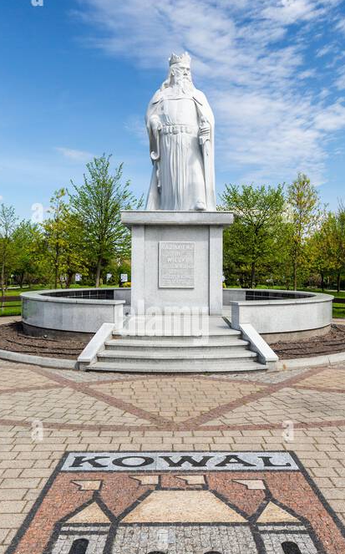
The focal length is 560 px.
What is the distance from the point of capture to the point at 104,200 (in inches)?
1294

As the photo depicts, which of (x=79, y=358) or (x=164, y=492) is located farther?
(x=79, y=358)

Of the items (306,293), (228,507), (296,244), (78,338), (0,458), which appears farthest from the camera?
(296,244)

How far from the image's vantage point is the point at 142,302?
1590 centimetres

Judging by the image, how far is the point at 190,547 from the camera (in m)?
4.43

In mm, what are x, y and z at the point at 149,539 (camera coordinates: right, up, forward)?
(-194, -2262, 4578)

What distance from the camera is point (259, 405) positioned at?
31.3ft

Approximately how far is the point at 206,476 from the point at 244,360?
702cm

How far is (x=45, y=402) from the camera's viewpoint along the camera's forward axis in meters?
9.73

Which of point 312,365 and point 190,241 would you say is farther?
point 190,241

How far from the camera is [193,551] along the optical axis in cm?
437

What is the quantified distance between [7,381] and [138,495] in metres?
6.79

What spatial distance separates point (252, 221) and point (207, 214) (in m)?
22.6

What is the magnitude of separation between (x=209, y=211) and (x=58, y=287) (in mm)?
23331

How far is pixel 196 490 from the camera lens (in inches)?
224

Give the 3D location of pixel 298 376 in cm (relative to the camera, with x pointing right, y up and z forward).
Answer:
(276, -219, 1216)

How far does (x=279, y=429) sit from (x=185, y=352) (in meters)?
5.30

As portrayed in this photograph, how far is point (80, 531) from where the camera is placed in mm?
4707

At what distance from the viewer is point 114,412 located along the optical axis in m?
9.04

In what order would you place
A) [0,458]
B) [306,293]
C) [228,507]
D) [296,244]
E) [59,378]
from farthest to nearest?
[296,244] → [306,293] → [59,378] → [0,458] → [228,507]

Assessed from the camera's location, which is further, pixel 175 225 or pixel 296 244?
pixel 296 244

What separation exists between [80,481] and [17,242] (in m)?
44.7

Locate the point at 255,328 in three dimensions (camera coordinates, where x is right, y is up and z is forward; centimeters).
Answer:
(220, -141, 1499)
